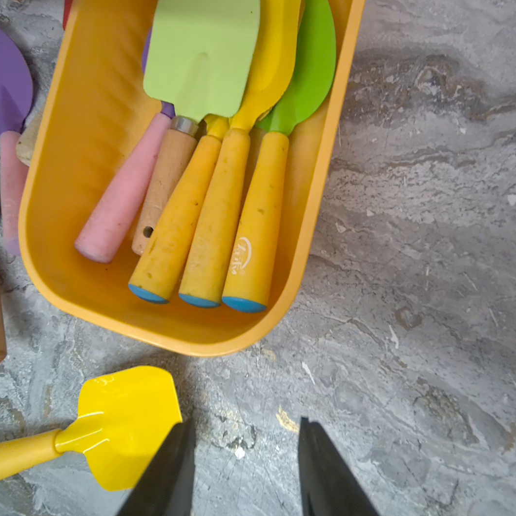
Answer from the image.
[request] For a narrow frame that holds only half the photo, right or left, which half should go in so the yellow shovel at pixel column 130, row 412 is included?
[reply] Left.
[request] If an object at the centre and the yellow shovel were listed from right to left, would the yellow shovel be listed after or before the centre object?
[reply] After.
